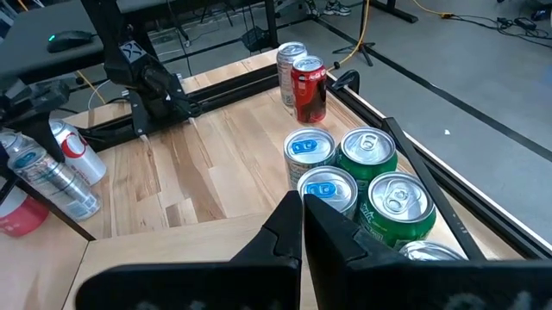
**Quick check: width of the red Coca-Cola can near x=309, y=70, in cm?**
Around 6.1 cm.

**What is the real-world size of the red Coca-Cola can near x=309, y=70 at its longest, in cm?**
Around 12.8 cm.

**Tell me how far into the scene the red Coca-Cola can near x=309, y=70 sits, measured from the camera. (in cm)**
Around 50.1 cm.

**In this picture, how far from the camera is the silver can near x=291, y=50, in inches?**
Around 21.9 in.

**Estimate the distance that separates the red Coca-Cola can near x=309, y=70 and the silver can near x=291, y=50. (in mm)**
Around 85 mm.

